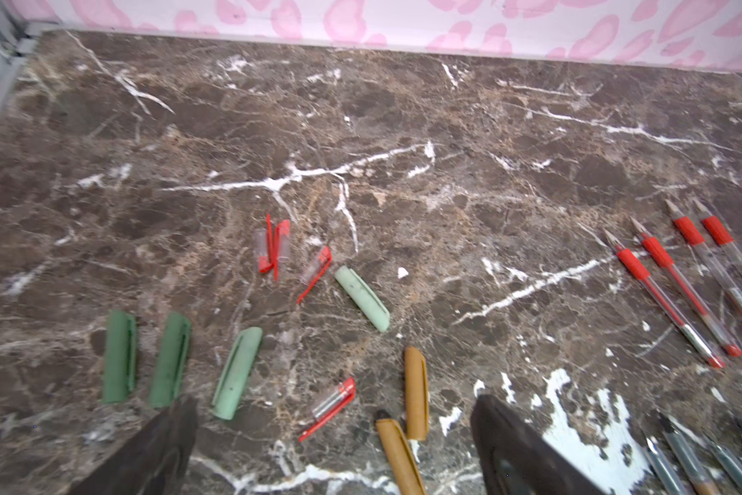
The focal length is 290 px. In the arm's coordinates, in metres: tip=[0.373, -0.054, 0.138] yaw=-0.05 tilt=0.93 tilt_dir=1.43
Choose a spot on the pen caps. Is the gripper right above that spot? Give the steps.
Pen caps: at (362, 298)
Spot straight below the gripper: (313, 403)
Error right in the image ≈ 0.037 m
Error up in the image ≈ 0.071 m
Image right, in the arm's axes = (cos(yaw), sin(yaw)) = (cos(-0.05), sin(-0.05)) = (0.999, -0.050)
Image up, in the arm's axes = (-sin(yaw), cos(yaw)) = (0.050, 0.999)
Move = error right × image right + error up × image up = 0.037 × (0.999, -0.050) + 0.071 × (0.050, 0.999) = (0.041, 0.069) m
New position = tip + move = (0.373, -0.054) + (0.041, 0.069) = (0.414, 0.015) m
Length of the move = √(0.041² + 0.069²) = 0.080 m
Lined up (within 0.02 m)? 0.080 ≥ 0.02, so no
